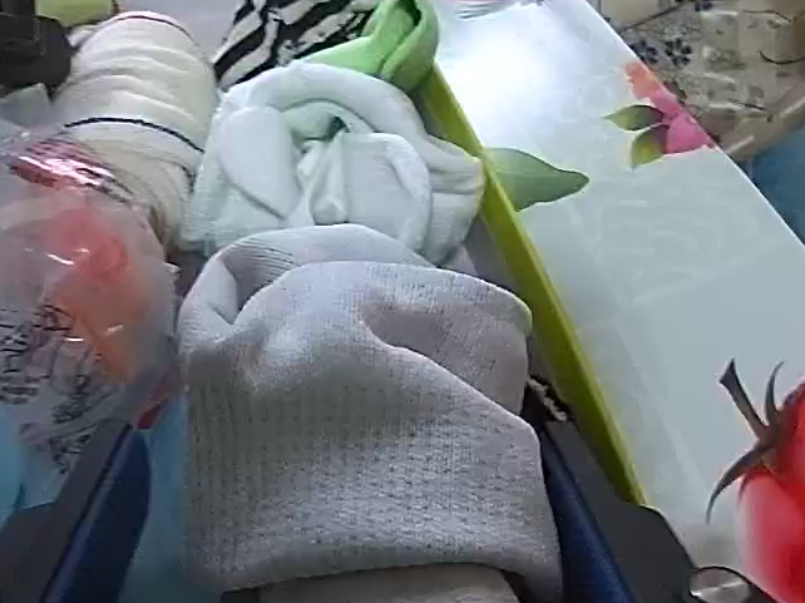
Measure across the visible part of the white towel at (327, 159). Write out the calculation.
Real span ≈ 5.9 cm
Edge pixels: (206, 154), (481, 167)
Span in the image = √((481 − 206)² + (167 − 154)²) = 275 px
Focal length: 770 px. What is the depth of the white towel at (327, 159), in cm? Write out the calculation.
Depth = focal length × real span ÷ span in the image = 770 × 5.9 ÷ 275 = 16.5 cm
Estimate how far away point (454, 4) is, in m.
0.285
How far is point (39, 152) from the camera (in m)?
0.139
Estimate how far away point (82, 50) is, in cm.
20.2
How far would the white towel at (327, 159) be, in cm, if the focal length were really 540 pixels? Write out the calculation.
Depth = focal length × real span ÷ span in the image = 540 × 5.9 ÷ 275 = 11.6 cm
